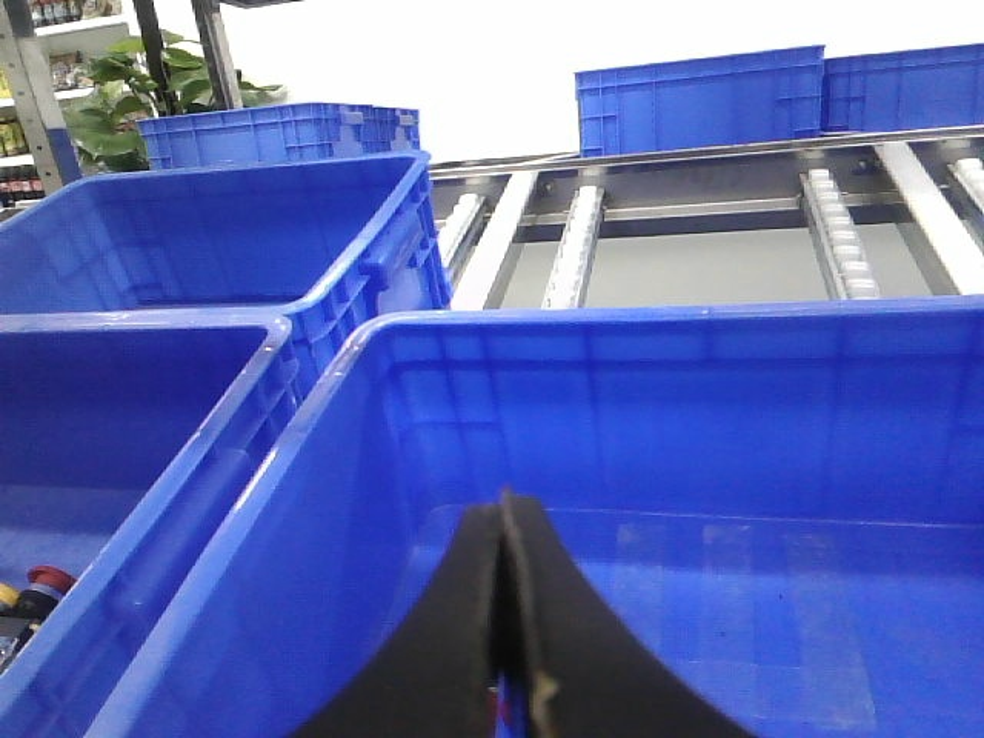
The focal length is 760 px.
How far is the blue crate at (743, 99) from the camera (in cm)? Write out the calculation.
Actual size ≈ 41.3 cm
Edge pixels: (579, 116), (819, 90)
Size in pixels = √((819 − 579)² + (116 − 90)²) = 241 px
Depth = focal length × actual size ÷ size in pixels = 760 × 41.3 ÷ 241 = 130.2 cm
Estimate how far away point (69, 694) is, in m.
0.308
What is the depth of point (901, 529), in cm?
47.8
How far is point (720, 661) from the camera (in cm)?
42.8
